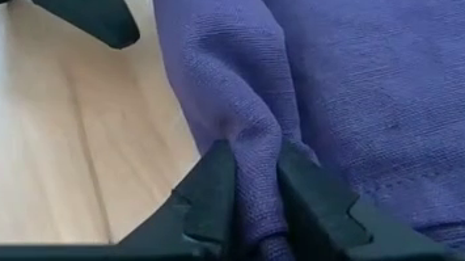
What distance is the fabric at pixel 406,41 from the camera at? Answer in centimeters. 12.4 centimetres
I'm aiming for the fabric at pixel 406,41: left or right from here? Right
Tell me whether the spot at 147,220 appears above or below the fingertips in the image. Below
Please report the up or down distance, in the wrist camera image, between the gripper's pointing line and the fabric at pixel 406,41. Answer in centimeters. 2.4 centimetres up
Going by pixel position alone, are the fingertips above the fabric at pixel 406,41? No
